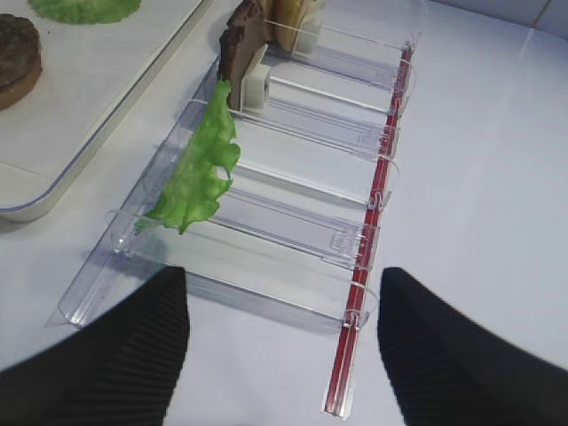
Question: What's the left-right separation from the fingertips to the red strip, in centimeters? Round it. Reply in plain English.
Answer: Relative to the jaws, the side-to-side position of the red strip is 3 cm right.

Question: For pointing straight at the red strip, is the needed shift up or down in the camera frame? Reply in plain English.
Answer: For the jaws to point directly at the red strip, the camera frame direction is down.

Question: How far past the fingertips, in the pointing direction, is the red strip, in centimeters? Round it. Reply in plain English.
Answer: Counting only the direction the gripper points, the red strip is ahead of the jaw tips by 9 cm.

